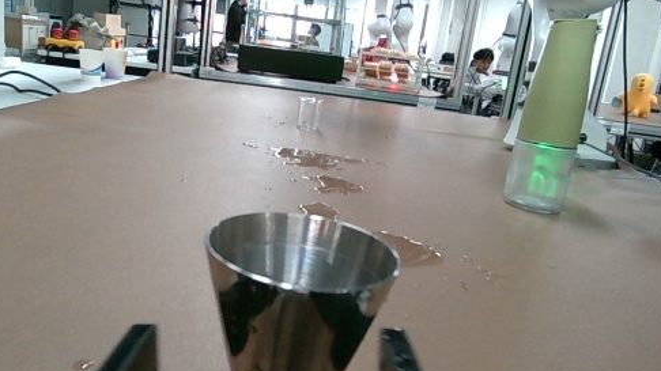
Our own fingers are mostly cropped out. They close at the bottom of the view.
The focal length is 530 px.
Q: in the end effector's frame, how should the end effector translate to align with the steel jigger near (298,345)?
Right 0.4 inches and up 0.8 inches.
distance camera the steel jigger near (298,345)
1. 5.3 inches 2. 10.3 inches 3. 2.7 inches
1
